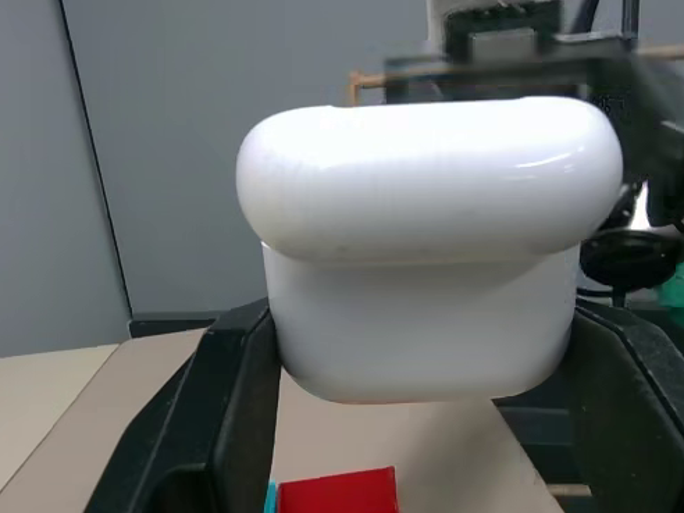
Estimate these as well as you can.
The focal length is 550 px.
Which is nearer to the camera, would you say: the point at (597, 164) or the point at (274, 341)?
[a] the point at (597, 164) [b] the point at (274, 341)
a
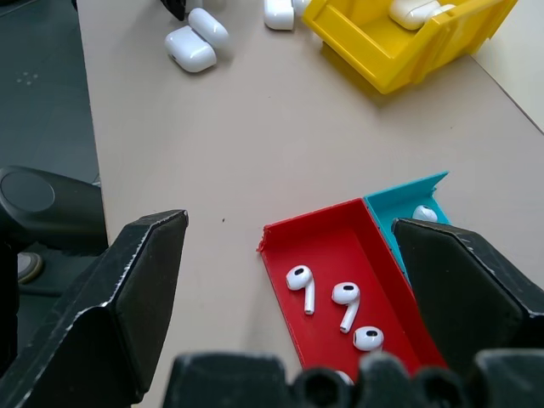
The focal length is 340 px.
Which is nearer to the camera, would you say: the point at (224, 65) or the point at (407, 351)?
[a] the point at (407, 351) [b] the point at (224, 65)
a
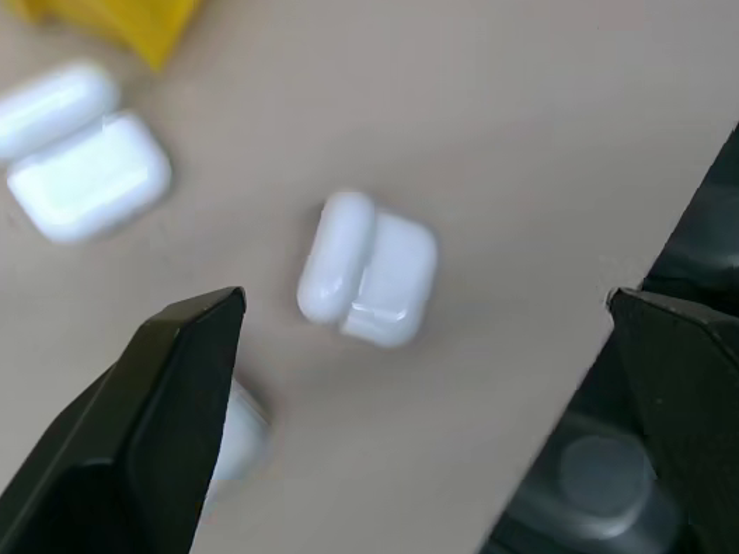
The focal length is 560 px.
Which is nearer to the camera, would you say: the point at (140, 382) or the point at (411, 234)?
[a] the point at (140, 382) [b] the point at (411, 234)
a
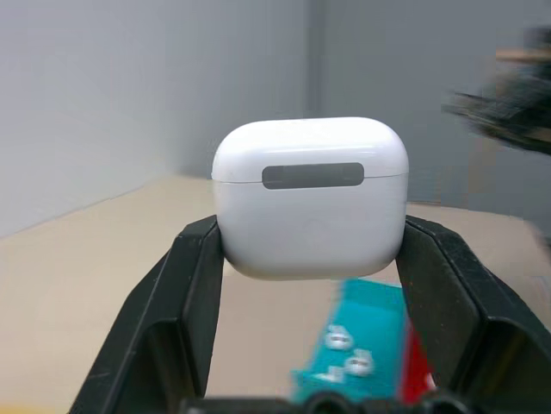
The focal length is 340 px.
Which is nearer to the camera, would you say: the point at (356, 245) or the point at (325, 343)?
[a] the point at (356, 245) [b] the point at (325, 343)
a
